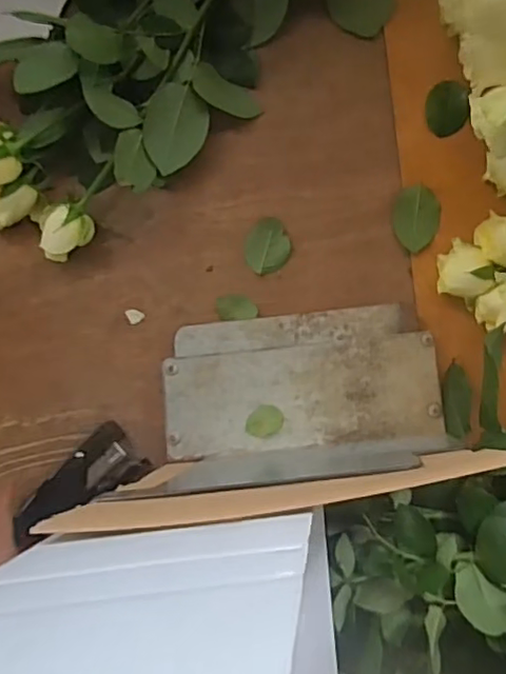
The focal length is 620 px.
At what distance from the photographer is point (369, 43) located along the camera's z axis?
0.518 meters

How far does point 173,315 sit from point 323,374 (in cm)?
14.0

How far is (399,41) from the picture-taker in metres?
0.512

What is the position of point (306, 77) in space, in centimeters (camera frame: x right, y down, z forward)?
(4.7, -23.3, 52.8)

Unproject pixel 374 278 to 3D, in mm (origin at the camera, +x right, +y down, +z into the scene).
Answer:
(104, -50, 517)

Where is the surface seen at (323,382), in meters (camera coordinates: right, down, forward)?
(0.057, 0.036, 0.499)

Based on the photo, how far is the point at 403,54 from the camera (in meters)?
0.512

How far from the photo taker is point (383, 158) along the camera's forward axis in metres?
0.516

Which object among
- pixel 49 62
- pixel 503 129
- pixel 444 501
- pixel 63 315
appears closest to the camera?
pixel 503 129

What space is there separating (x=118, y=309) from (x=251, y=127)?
0.196 m

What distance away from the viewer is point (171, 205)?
0.542 meters

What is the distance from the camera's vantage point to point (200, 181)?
53.9cm

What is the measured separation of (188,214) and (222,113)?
0.093m

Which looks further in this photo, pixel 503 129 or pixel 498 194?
pixel 498 194

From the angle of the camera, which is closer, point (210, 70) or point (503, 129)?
point (503, 129)

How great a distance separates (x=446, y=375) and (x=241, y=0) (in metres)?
0.369

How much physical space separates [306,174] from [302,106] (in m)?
0.062

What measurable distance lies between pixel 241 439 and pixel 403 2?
404 mm

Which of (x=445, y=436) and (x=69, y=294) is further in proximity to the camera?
(x=69, y=294)

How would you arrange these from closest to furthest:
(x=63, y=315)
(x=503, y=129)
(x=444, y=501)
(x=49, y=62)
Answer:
(x=503, y=129)
(x=444, y=501)
(x=49, y=62)
(x=63, y=315)

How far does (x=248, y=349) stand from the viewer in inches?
20.13

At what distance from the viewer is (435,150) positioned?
19.96 inches

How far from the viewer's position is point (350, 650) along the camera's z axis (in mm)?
421
